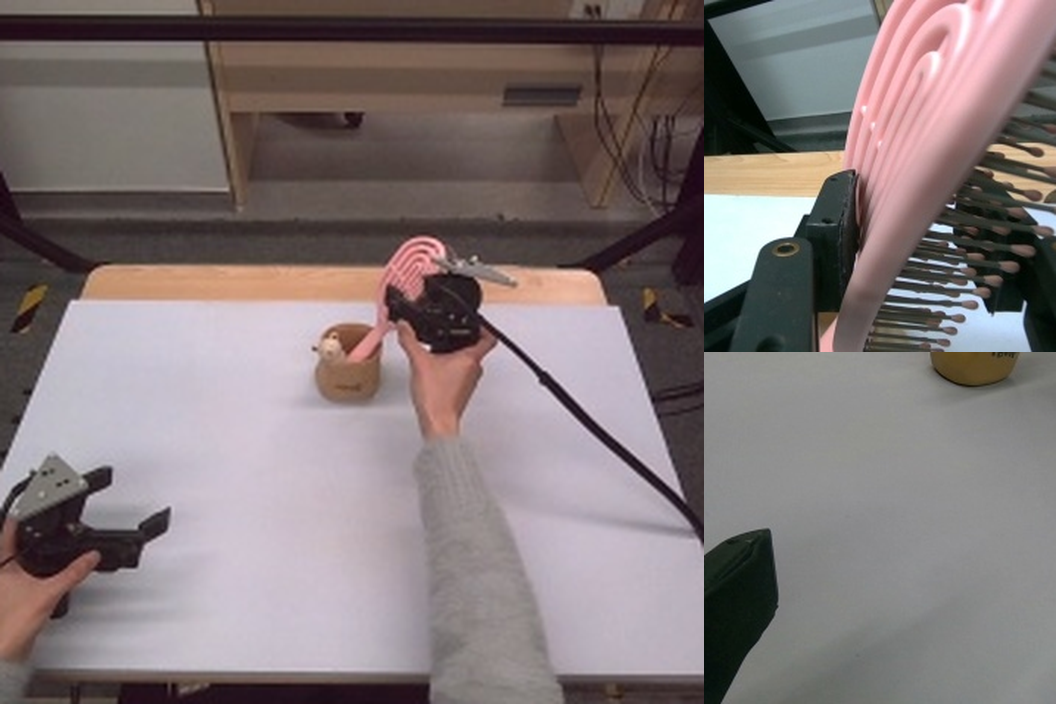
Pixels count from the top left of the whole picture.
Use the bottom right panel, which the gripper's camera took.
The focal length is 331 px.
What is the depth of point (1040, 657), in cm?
13.5
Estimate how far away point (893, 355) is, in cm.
34.3
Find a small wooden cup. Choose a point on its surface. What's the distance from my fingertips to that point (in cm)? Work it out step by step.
Where the fingertips would meet: at (923, 543), depth ≈ 11.4 cm
Small wooden cup: at (976, 358), depth ≈ 28.8 cm
Forward = object depth − fingertip depth = 28.8 − 11.4 = 17.4 cm
Right of the fingertips ≈ 6.1 cm
Down from the fingertips ≈ -15.1 cm
Distance = √(forward² + right² + down²) = √(17.4² + 6.1² + (-15.1)²) = 23.8 cm
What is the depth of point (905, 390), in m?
0.29
